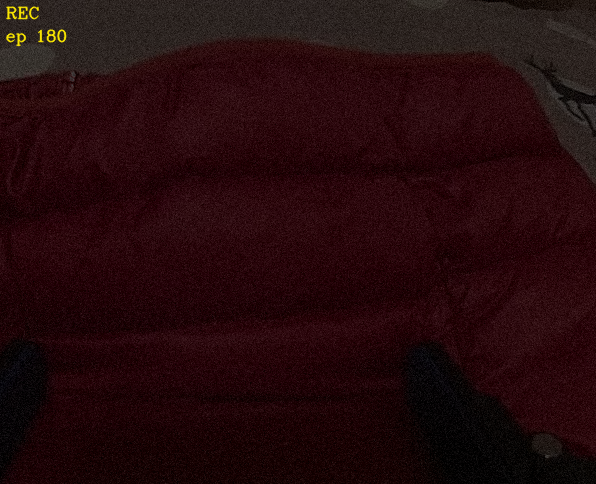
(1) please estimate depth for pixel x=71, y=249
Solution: ~3.8 in
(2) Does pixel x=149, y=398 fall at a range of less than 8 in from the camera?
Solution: yes
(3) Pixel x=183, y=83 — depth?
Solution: ~4.1 in
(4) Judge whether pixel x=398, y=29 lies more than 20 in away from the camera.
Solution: no
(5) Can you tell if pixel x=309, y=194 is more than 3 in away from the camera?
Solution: yes
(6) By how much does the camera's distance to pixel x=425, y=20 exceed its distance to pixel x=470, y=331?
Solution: ~8.5 in
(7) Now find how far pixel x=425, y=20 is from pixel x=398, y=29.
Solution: ~1.5 in
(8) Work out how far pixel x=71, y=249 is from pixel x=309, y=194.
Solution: ~2.3 in
